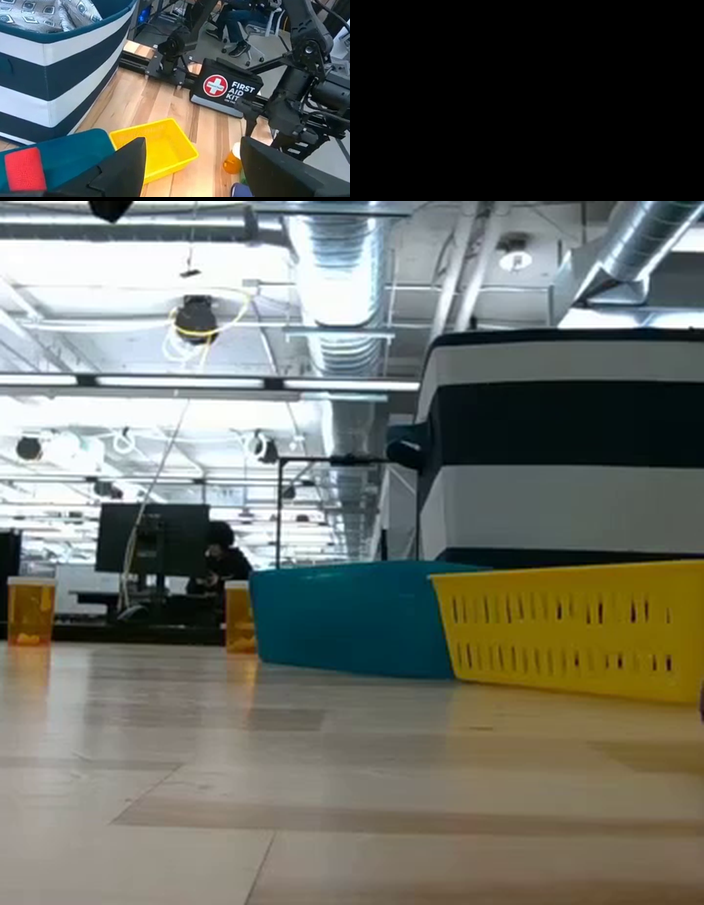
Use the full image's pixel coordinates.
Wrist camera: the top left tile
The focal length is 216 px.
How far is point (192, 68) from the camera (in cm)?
79.8
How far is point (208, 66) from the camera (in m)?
0.585
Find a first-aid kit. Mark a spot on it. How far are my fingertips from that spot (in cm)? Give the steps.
Where the fingertips would meet: pixel (196, 144), depth ≈ 11.0 cm
First-aid kit: pixel (225, 87), depth ≈ 60.7 cm
Ahead = object depth - fingertip depth = 60.7 - 11.0 = 49.7 cm
Right of the fingertips ≈ 12.7 cm
Down from the fingertips ≈ -7.3 cm
Distance = sqrt(ahead^2 + right^2 + down^2) = sqrt(49.7^2 + 12.7^2 + (-7.3)^2) = 51.8 cm
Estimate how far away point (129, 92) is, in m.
0.614
